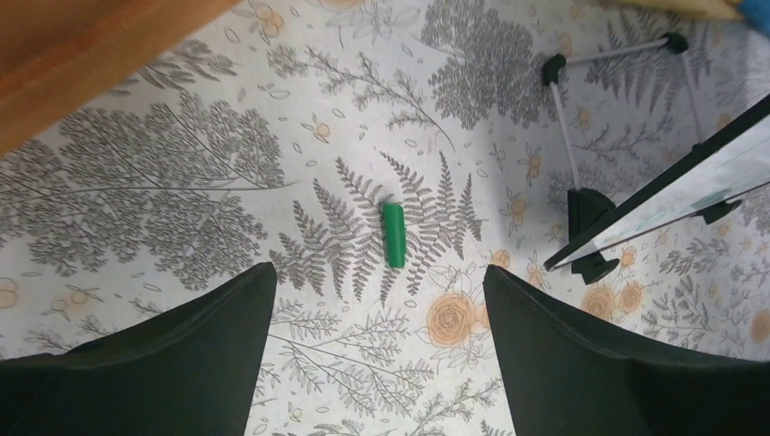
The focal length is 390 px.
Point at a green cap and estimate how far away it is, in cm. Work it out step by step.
Pixel: (391, 209)
Edge pixels: (392, 204), (398, 267)
Size in pixels = sqrt((398 - 392)^2 + (267 - 204)^2) = 63 px
True size: about 4.1 cm
Distance = focal length * true size / size in pixels = 390 * 4.1 / 63 = 25.4 cm
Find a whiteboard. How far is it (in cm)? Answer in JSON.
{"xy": [742, 144], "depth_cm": 16.6}
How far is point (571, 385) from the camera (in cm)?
8.0
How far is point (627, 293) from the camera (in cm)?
34.9
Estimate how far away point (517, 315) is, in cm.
11.2
